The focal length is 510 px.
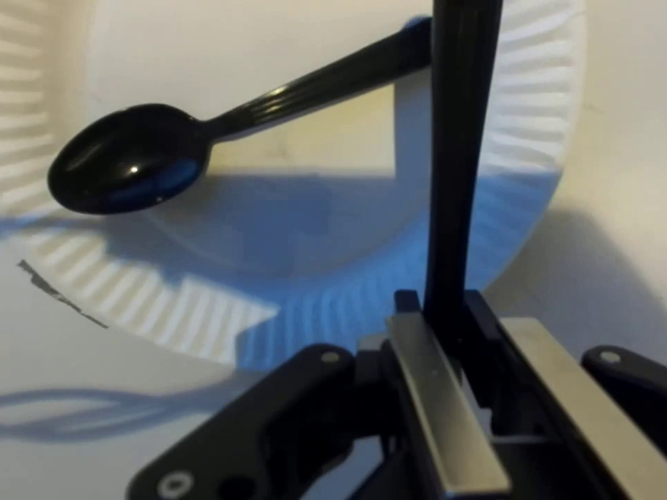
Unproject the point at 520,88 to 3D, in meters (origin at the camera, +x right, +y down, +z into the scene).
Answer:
(0.066, -0.057, 0.179)

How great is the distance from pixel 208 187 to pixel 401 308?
3.84 inches

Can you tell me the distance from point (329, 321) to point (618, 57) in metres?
0.15

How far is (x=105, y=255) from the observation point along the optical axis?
207 millimetres

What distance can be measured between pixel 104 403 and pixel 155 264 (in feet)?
0.28

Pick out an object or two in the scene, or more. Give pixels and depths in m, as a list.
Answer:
- black spoon (130, 162): 0.178 m
- plate (3, 104): 0.178 m
- knife (460, 132): 0.108 m

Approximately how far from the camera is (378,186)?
0.679 ft

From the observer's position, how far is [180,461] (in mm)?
84

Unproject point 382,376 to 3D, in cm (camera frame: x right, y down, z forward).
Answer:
(1.1, 3.0, 11.9)

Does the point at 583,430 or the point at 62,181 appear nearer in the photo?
the point at 583,430

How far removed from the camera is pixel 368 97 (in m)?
0.19

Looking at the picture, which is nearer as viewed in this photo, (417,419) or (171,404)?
(417,419)

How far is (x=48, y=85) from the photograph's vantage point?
184mm

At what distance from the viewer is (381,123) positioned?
0.20 metres

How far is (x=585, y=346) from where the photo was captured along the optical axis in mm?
246

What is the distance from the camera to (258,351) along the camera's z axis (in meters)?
0.22

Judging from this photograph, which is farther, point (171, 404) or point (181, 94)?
point (171, 404)

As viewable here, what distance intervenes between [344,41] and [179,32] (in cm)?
5.8
